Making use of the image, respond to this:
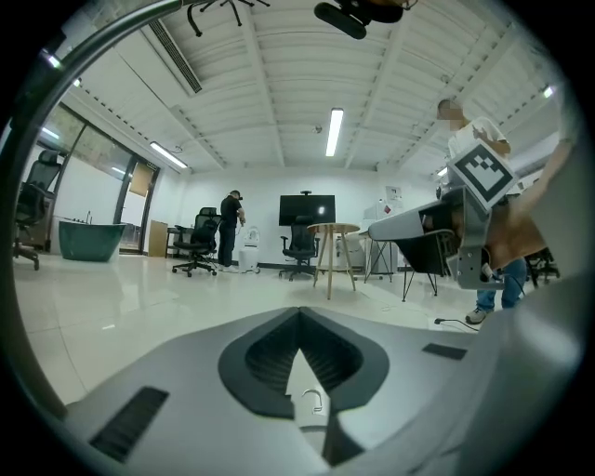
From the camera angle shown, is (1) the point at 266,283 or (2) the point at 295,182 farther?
(2) the point at 295,182

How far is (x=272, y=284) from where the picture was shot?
2470 millimetres

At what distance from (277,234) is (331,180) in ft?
10.341

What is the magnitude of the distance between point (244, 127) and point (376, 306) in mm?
5560

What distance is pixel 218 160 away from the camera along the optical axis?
5318 millimetres

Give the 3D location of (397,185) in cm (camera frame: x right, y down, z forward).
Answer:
(432.0, -206.1, 520.0)

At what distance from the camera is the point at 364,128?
11.302 ft

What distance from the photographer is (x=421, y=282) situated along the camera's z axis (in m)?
2.430

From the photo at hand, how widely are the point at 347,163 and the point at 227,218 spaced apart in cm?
500.4

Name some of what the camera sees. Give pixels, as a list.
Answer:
- hook [317, 408]

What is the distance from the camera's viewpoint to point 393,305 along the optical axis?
132.3 centimetres

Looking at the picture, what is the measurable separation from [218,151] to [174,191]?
129.29 inches

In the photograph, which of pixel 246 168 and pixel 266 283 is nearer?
pixel 266 283

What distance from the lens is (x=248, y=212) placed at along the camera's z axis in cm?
551.7

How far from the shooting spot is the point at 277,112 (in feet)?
10.864

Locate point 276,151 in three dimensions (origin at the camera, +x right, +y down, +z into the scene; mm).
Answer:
(-798, -3057, 4789)

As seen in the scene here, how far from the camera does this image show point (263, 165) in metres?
5.874
